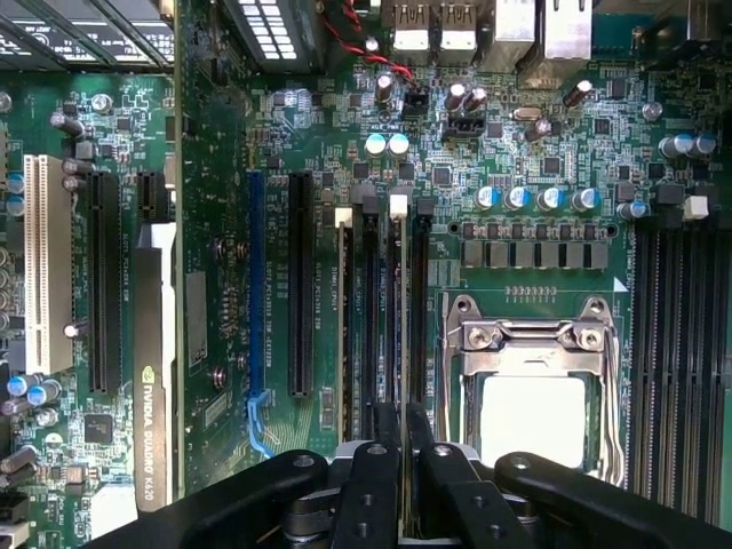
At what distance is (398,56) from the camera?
176 mm

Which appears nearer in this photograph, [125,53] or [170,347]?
[170,347]

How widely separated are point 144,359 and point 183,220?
0.127 feet

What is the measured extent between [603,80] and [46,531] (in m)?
0.304

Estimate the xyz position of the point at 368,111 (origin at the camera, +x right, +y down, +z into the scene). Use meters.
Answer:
(0.002, -0.070, 0.186)

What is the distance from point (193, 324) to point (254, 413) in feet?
0.211

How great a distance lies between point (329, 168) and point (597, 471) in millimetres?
169

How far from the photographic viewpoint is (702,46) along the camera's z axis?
16.8 cm

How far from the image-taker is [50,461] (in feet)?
0.624

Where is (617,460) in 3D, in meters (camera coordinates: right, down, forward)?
(0.106, 0.076, 0.187)

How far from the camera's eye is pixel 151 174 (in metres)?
0.177

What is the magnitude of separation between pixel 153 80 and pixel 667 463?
0.270m

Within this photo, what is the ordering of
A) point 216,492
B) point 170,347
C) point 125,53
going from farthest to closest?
point 125,53 > point 170,347 > point 216,492

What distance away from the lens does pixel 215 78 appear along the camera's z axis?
13.8 cm

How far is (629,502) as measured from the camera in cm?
8.5

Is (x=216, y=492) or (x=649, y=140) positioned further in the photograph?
(x=649, y=140)

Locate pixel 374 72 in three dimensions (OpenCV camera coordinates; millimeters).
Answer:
(4, -86, 185)

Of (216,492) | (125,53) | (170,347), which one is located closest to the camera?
(216,492)

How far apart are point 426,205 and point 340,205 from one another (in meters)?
0.037

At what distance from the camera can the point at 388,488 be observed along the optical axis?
0.090 meters

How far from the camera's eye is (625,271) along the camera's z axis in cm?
18.8

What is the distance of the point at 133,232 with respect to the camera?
0.615ft

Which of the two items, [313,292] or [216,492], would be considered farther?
[313,292]
